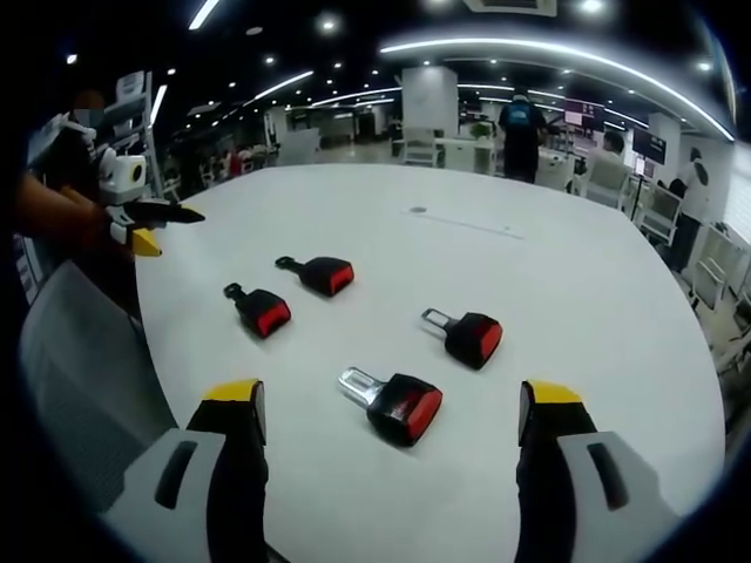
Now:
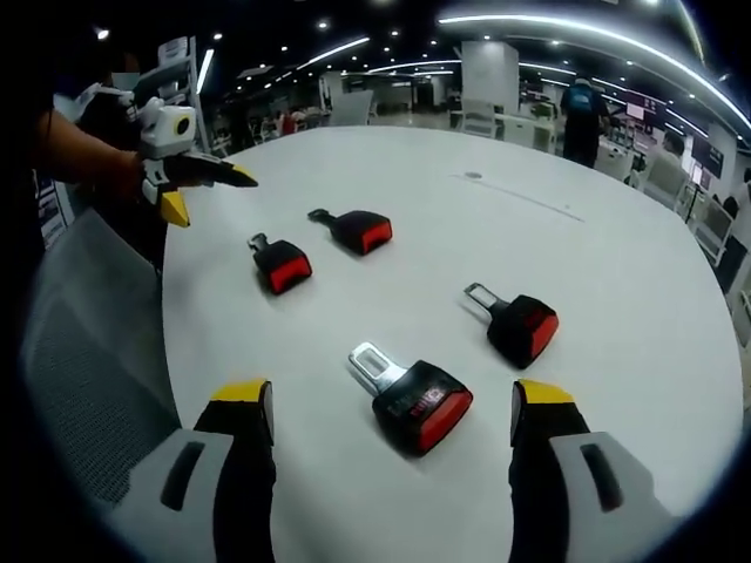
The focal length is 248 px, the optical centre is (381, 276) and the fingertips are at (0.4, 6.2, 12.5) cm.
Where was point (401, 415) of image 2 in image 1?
[390, 414]
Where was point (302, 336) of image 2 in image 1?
[294, 369]
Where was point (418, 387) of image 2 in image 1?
[400, 393]
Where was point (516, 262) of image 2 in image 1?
[463, 285]
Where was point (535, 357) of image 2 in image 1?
[487, 359]
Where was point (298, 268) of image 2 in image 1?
[279, 313]
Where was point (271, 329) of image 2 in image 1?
[265, 367]
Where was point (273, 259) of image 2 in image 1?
[257, 307]
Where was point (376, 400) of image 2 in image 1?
[368, 410]
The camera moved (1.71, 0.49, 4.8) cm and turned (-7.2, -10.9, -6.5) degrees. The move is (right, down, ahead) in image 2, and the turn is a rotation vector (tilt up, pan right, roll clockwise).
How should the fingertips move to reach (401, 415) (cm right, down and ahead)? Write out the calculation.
Match in image 1: (390, 414)
Lens distortion: too large to triangulate
Depth ≈ 12.5 cm
Right of the camera ≈ 1.1 cm
Down from the camera ≈ 7.9 cm
Offset = (right, down, depth) - fingertips = (1.1, 7.9, 12.5) - (0.4, 6.2, 12.5) = (0.7, 1.7, 0.0) cm
Would closing now pinch that exact spot? maybe
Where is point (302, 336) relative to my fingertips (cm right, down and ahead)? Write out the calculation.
Match in image 1: (294, 369)
Lens distortion: too large to triangulate
Depth ≈ 20.6 cm
Right of the camera ≈ -7.0 cm
Down from the camera ≈ 5.2 cm
Offset = (right, down, depth) - fingertips = (-7.0, 5.2, 20.6) - (0.4, 6.2, 12.5) = (-7.4, -1.0, 8.1) cm
Would closing now pinch that exact spot? no
